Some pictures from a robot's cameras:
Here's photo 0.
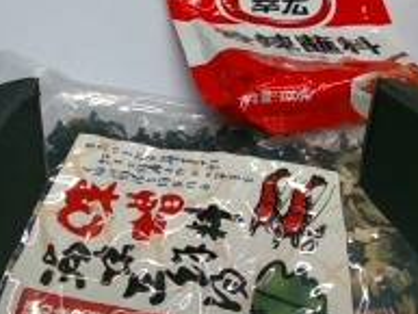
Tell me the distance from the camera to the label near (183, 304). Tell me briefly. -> About 16.5 cm.
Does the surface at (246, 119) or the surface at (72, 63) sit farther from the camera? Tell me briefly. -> It's the surface at (72, 63).
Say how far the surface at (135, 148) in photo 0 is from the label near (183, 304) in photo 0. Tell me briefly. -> 8.0 cm
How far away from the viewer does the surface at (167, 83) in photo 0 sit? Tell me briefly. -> Looks like 27.1 cm.
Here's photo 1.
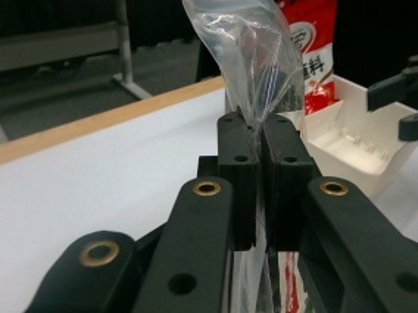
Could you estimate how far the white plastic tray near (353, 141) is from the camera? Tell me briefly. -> It's about 51.9 cm away.
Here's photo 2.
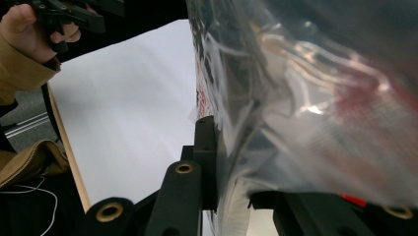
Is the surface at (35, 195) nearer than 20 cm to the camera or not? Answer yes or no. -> no
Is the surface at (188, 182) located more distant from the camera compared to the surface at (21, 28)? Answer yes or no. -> no
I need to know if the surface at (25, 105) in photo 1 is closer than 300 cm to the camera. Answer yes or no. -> yes
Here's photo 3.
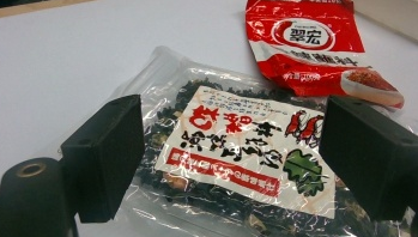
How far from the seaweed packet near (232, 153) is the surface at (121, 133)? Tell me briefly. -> I get 11.1 cm.
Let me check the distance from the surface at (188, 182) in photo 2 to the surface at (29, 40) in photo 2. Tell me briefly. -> The distance is about 39.8 cm.
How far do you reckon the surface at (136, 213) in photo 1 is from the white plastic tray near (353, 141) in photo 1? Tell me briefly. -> Approximately 36.7 cm.
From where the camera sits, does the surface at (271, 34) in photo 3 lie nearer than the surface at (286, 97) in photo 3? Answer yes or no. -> no
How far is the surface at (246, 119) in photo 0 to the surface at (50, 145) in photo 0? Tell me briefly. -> Somewhere around 9.4 cm.
